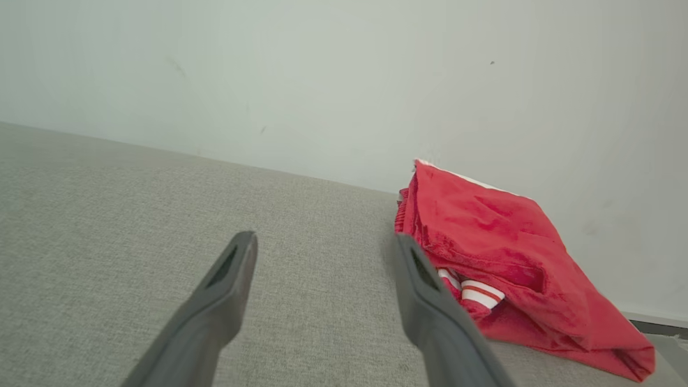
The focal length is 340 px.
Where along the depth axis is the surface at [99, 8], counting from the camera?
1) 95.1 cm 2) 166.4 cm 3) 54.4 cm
3
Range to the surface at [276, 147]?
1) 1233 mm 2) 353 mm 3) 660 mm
3
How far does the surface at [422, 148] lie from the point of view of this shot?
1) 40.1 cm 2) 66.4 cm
2
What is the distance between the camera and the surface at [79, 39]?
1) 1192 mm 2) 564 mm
2
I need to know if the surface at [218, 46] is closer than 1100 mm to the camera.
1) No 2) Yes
2
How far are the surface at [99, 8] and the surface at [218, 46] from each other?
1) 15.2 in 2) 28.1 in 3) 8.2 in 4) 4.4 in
3
